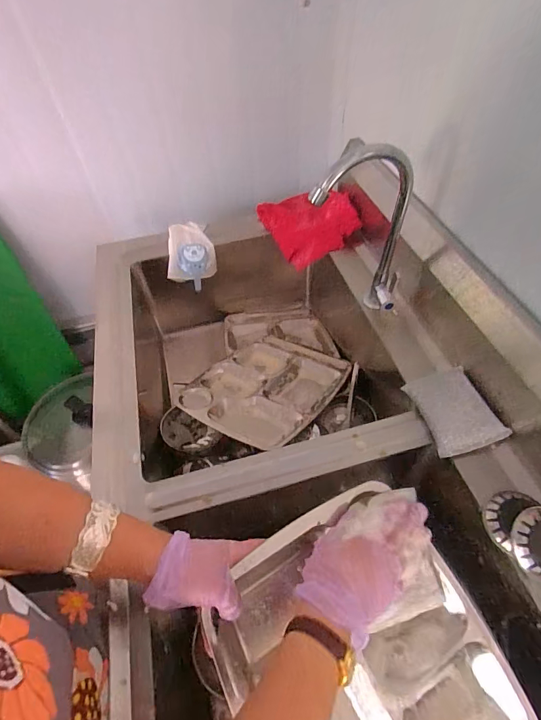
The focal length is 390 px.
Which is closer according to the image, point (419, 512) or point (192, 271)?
point (419, 512)

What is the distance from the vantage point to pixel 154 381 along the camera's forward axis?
0.826 meters

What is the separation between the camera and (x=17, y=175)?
0.849 meters

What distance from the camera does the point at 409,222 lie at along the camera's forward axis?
0.619 meters

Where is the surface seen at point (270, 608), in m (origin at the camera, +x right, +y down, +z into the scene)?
(0.000, 0.253, 0.393)

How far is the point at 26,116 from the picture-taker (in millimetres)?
796

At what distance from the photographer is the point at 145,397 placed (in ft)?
2.706

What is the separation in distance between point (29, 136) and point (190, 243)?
40.2 centimetres

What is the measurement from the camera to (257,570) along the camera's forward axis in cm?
39.8

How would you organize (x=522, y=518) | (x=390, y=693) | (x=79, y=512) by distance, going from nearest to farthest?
1. (x=79, y=512)
2. (x=390, y=693)
3. (x=522, y=518)

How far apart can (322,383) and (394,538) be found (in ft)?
1.455

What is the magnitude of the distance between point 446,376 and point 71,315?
1.050m

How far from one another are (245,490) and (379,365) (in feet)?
1.317

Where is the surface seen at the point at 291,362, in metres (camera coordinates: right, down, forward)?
(0.044, 0.006, 0.828)

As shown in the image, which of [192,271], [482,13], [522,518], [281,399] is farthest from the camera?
[192,271]

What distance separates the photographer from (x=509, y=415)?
0.529 meters

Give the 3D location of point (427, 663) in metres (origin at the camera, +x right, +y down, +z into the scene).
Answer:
(0.155, 0.300, 0.381)

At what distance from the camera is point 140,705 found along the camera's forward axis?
1.360 ft

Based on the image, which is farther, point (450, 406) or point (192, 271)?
point (192, 271)

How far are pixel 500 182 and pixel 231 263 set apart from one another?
592mm

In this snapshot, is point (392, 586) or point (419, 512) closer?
point (392, 586)

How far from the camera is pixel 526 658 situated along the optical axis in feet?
1.445

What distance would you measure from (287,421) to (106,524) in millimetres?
401
